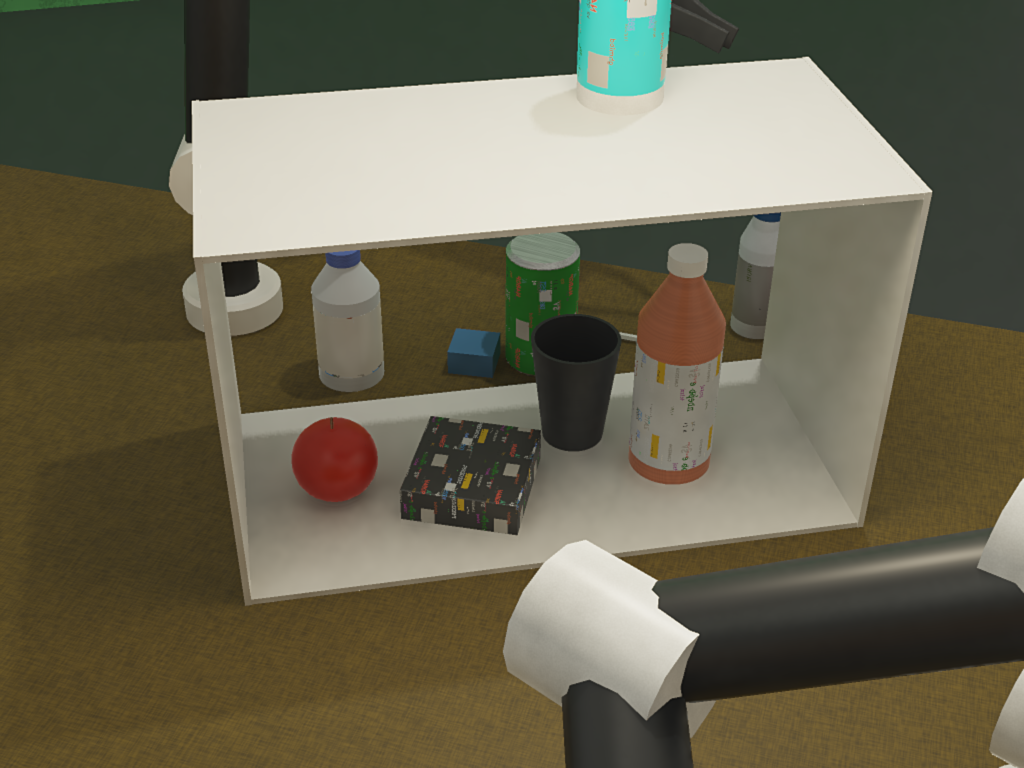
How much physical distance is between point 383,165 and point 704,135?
0.770 feet

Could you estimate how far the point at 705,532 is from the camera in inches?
43.29

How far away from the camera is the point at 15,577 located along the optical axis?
1060 millimetres

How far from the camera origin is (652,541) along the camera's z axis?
3.578ft

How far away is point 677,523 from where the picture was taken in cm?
110.8

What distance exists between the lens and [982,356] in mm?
1311

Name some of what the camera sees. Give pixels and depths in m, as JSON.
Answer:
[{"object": "bottle", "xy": [348, 323], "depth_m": 1.215}, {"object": "can", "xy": [537, 290], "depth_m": 1.219}]

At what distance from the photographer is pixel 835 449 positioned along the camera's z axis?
114.1 cm

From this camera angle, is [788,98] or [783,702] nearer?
[783,702]

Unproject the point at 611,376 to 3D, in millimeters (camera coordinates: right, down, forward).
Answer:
(82, -6, 1146)

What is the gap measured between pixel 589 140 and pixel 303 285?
19.39 inches

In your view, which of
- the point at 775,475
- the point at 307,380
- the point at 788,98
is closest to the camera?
the point at 788,98

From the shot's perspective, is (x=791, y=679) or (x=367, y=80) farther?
(x=367, y=80)

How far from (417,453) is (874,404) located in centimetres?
36.3

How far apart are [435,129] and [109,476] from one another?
0.41m

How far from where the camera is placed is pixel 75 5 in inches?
148.46

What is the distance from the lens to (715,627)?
629 mm

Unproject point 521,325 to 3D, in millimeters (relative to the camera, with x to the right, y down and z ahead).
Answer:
(9, -53, 1247)
